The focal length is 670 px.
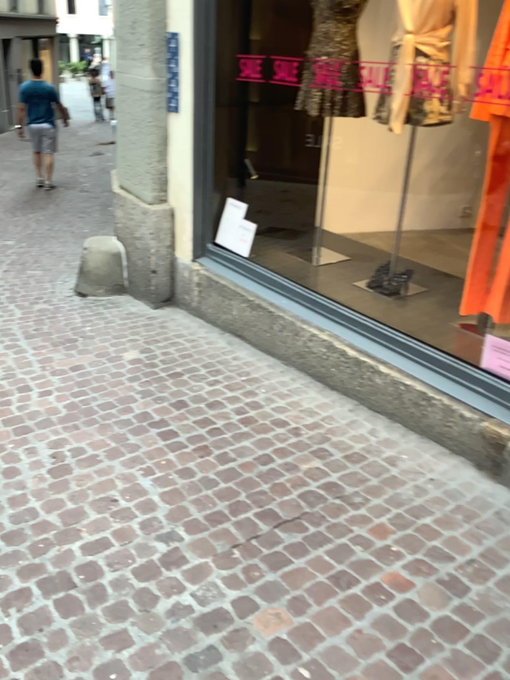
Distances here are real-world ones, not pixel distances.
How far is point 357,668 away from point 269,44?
3.55 m

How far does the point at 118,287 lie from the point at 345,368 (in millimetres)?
2246

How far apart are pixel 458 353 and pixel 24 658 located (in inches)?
82.1

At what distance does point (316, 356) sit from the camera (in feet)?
11.6

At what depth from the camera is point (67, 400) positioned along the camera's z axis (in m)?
3.38

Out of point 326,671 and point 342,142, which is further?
point 342,142

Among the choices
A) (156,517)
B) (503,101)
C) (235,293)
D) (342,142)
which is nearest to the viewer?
(156,517)

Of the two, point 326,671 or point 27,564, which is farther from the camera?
point 27,564

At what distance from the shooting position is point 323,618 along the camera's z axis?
203 centimetres

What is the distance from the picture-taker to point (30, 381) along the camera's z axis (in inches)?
141

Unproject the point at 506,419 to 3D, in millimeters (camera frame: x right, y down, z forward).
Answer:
(1007, 319, 2689)

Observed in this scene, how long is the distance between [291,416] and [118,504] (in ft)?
3.25

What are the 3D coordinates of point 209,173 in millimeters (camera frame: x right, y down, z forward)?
(-288, -1058, 4241)

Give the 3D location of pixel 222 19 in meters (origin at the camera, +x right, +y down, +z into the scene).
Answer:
(-0.20, -1.92, 4.00)

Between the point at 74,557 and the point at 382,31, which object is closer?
the point at 74,557

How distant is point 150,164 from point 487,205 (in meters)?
2.34

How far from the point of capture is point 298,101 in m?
3.61

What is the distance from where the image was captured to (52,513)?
8.23 ft

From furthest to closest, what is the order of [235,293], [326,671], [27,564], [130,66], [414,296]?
[130,66]
[235,293]
[414,296]
[27,564]
[326,671]

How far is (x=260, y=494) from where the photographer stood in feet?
8.65

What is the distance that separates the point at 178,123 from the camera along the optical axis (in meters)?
4.16

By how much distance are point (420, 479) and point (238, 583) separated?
0.93m

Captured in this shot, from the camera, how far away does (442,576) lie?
2.19 m
